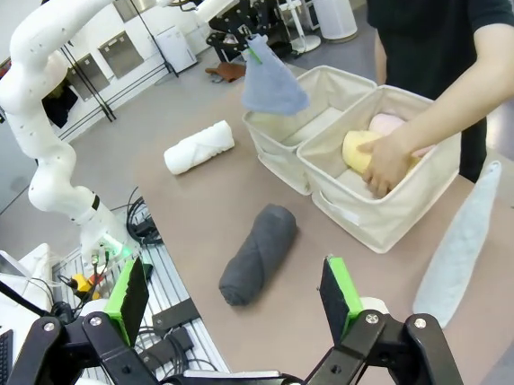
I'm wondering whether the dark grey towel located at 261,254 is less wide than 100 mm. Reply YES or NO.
YES
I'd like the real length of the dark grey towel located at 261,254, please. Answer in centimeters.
close to 20.8 cm
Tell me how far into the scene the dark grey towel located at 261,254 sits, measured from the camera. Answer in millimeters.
576 mm.
